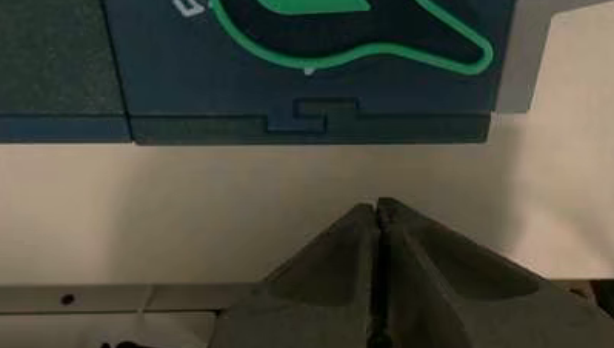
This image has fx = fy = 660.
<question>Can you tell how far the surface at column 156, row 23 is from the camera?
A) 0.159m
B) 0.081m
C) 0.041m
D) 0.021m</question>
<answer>A)</answer>
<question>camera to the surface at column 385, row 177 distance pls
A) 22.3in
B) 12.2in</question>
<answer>B)</answer>
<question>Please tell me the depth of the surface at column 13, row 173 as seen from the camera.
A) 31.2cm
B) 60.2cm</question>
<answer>A)</answer>
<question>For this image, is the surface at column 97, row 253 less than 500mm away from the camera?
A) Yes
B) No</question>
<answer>A)</answer>
